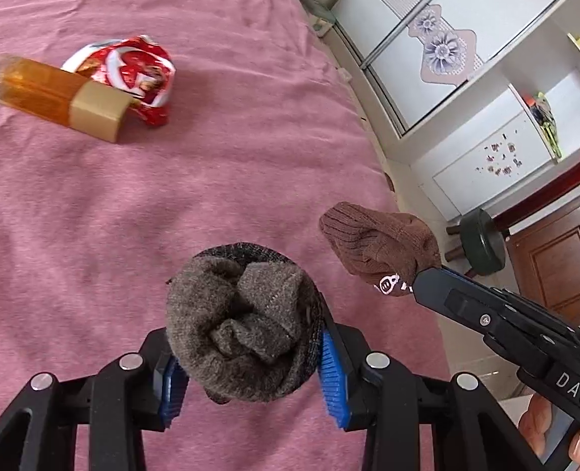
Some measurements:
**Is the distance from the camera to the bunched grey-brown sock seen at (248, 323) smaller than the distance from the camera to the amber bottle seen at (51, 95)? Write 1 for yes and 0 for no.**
1

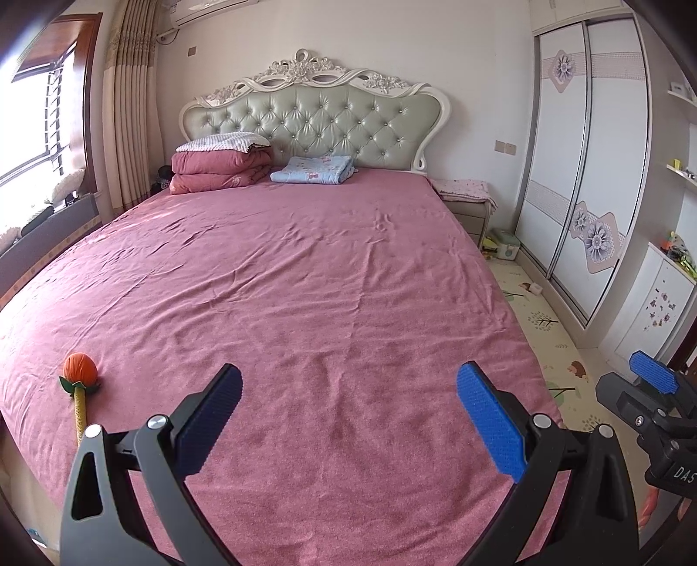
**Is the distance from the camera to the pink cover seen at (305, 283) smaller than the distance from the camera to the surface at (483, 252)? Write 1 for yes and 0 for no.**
1

